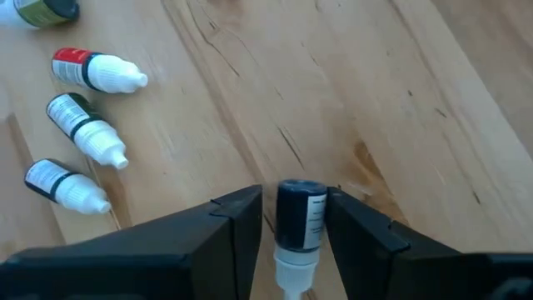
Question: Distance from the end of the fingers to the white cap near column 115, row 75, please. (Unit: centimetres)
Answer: About 9.0 centimetres.

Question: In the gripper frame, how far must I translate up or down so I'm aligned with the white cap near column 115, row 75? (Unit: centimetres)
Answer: Up: 4.6 centimetres.

